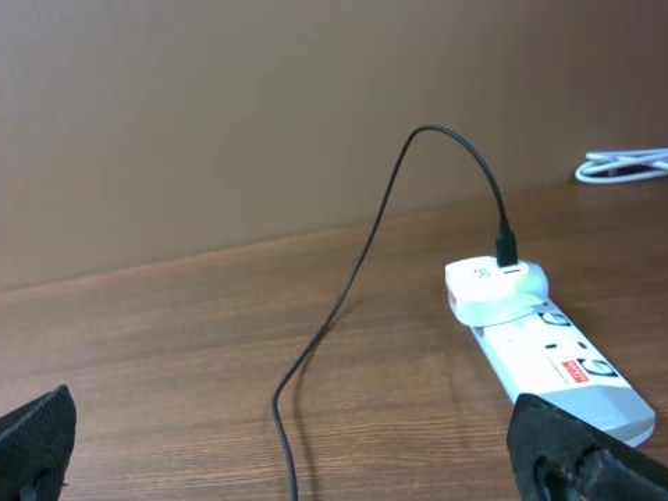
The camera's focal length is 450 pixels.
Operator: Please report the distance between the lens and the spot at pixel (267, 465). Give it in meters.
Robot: 0.302 m
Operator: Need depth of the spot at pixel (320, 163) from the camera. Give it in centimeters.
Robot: 59.4 cm
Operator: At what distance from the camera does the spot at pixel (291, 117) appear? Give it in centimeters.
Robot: 56.6 cm
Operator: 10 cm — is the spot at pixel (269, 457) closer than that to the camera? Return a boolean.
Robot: False
